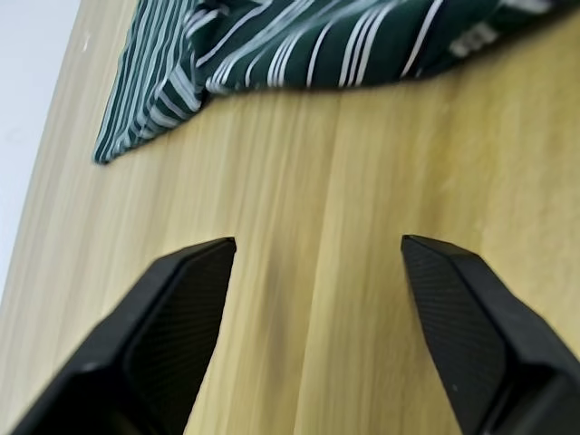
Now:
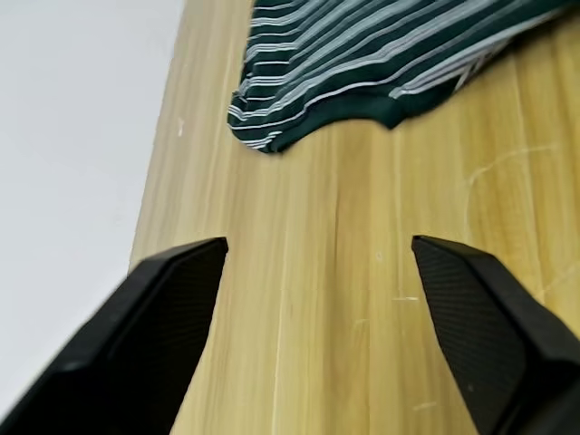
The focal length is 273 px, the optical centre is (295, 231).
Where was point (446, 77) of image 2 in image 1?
moved
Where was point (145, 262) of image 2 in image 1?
on the gripper
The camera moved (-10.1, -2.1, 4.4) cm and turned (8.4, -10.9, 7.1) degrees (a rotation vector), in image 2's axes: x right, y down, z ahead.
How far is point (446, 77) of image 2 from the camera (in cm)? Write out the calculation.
In image 1: it moved, so can't triangulate
Estimated depth ≈ 15.5 cm
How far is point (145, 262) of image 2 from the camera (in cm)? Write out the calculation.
In image 1: it moves with the camera, so can't triangulate
Estimated depth ≈ 6.8 cm
